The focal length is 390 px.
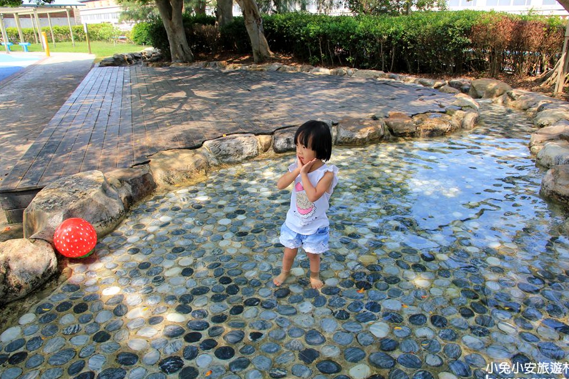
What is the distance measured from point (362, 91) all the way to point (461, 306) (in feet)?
22.0

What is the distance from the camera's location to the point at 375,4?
1844 centimetres

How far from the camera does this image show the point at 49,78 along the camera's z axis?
13.6 meters

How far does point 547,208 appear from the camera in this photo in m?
3.68

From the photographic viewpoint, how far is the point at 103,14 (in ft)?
207

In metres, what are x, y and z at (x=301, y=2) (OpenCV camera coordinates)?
(0.95, -10.37, 21.50)

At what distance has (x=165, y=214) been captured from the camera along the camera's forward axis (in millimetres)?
3793

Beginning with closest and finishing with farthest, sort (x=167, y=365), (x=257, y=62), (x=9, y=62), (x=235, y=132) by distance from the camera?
(x=167, y=365) < (x=235, y=132) < (x=257, y=62) < (x=9, y=62)

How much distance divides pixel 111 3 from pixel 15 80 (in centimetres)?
5955

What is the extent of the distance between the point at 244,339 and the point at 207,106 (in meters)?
5.48

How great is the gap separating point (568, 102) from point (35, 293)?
29.9 ft

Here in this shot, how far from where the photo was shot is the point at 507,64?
32.2ft

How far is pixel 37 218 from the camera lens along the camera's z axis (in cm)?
328

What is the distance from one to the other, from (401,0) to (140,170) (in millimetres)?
18606

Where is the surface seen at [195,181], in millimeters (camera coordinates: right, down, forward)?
(-1018, -93, 4488)

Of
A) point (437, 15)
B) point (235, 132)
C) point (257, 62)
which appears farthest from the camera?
point (257, 62)

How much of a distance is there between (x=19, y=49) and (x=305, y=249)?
120 feet

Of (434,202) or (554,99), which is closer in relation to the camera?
(434,202)

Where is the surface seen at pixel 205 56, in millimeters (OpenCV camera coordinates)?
(-3218, -5456, 15977)

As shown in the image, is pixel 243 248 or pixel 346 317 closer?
pixel 346 317

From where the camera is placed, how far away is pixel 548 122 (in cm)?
618

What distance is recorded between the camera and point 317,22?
41.0 ft

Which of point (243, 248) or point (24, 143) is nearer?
point (243, 248)
